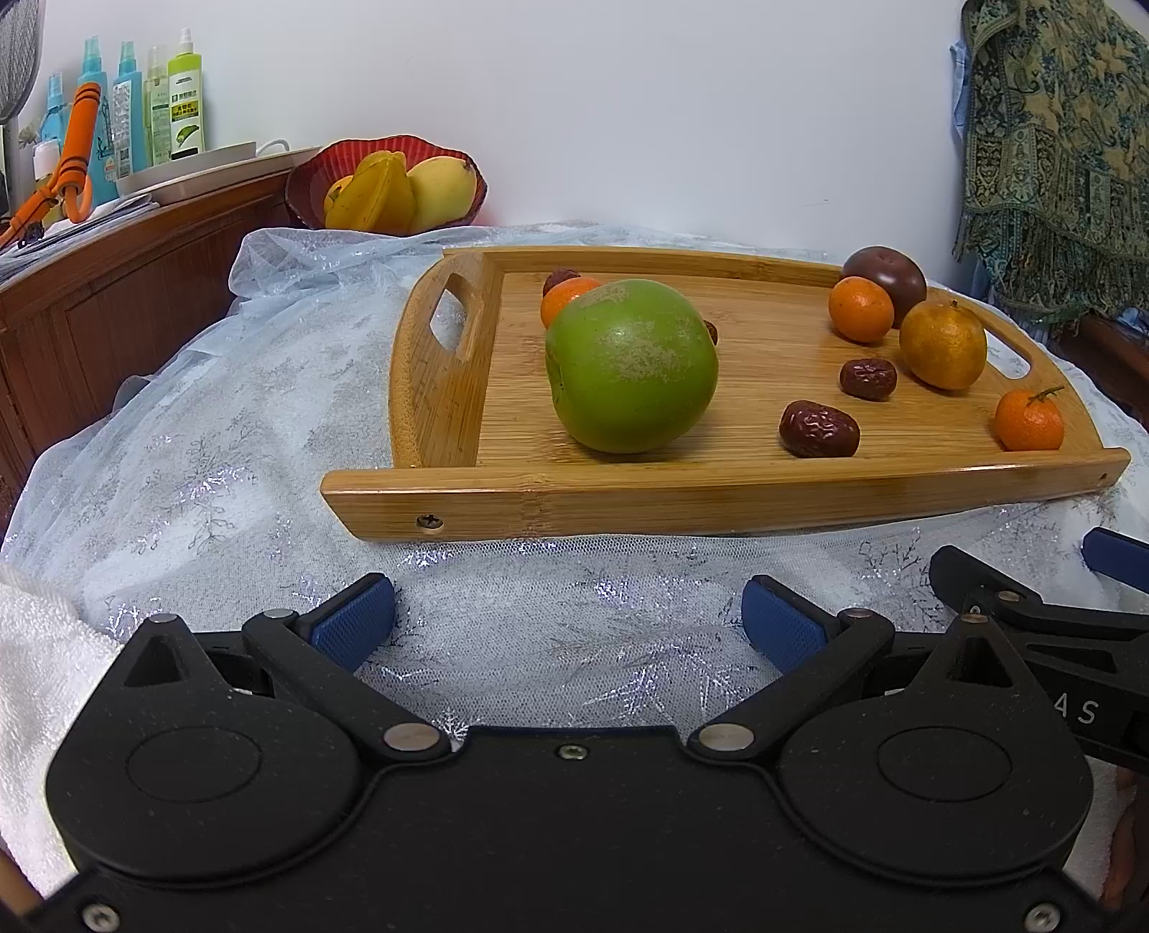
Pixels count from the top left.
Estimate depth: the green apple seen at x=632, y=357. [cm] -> 15.2 centimetres
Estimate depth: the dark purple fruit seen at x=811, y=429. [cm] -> 17.9 centimetres
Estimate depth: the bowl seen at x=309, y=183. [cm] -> 46.8 centimetres
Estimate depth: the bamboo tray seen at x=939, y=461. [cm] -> 15.7 centimetres
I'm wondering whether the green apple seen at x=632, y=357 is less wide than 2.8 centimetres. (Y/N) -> N
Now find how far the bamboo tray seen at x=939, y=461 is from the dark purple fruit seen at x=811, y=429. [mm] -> 50 millimetres
